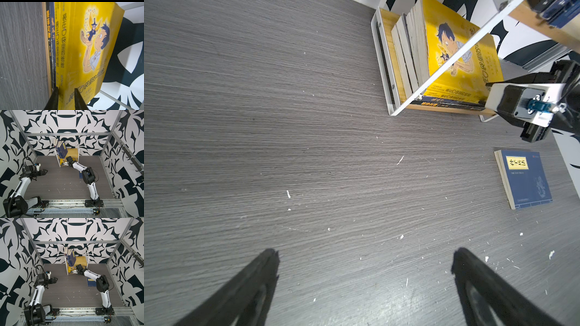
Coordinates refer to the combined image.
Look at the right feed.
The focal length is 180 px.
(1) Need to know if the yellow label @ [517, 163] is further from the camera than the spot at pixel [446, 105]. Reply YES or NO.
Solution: YES.
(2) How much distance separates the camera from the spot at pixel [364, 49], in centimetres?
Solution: 35.4 cm.
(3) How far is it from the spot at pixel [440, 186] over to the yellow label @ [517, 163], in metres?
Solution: 0.265 m.
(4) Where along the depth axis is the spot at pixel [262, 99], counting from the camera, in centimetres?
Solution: 25.1 cm.
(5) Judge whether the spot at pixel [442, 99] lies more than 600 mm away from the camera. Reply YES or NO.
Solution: NO.
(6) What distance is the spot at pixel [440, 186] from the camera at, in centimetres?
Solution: 34.6 cm.
